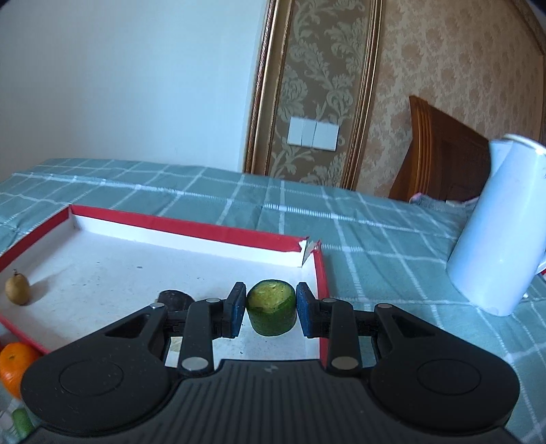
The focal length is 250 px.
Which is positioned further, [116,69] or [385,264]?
[116,69]

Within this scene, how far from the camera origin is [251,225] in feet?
1.19

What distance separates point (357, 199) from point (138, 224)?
441 millimetres

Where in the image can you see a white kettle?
(498, 232)

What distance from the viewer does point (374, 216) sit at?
470mm

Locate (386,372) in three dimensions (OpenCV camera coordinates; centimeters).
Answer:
(2.8, 3.5, 5.0)

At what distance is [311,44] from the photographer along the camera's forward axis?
2.120ft

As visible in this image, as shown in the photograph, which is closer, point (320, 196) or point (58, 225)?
point (58, 225)

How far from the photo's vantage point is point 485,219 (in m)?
0.25

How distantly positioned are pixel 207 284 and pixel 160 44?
0.81 m

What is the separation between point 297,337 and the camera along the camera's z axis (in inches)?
7.61

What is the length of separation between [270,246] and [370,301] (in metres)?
0.12

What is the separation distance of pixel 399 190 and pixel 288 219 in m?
0.76

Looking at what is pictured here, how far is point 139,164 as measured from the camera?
21.76 inches

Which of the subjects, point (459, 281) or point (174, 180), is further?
point (174, 180)

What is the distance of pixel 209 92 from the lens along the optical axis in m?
0.73

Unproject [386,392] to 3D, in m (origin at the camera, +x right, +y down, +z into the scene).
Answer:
(0.025, 0.036, 0.044)

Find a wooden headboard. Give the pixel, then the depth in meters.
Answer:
(440,154), 0.873 meters

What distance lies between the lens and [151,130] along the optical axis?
748 mm
